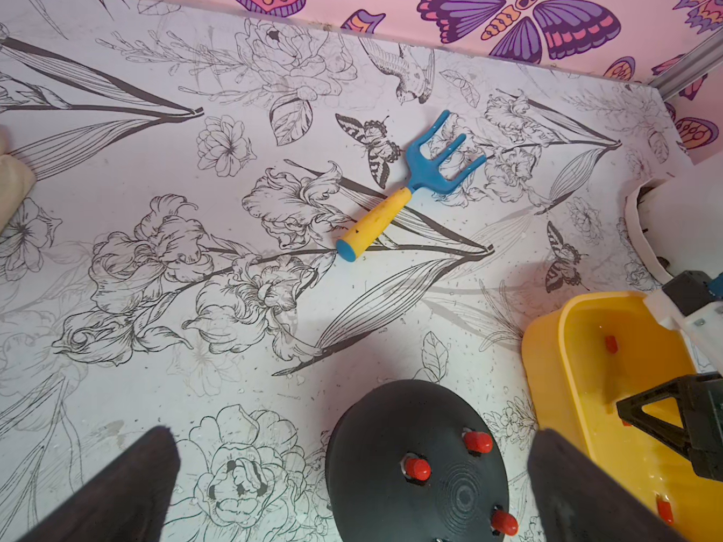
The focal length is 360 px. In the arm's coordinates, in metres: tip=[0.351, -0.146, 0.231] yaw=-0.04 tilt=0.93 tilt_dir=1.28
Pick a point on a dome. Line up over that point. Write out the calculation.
Dome: at (418, 467)
Where the gripper would land: (266, 429)
Error right in the picture ≈ 0.070 m
Error up in the picture ≈ -0.015 m
Picture right, in the arm's axes = (cos(yaw), sin(yaw)) = (cos(-0.04), sin(-0.04)) = (0.999, -0.040)
Picture up, in the arm's axes = (-sin(yaw), cos(yaw)) = (0.040, 0.999)
Move = error right × picture right + error up × picture up = 0.070 × (0.999, -0.040) + (-0.015) × (0.040, 0.999) = (0.069, -0.018) m
Target = tip + move = (0.351, -0.146) + (0.069, -0.018) = (0.420, -0.164) m
Length of the move = √(0.069² + (-0.018)²) = 0.071 m
Already lined up (within 0.02 m)? 0.071 ≥ 0.02, so no
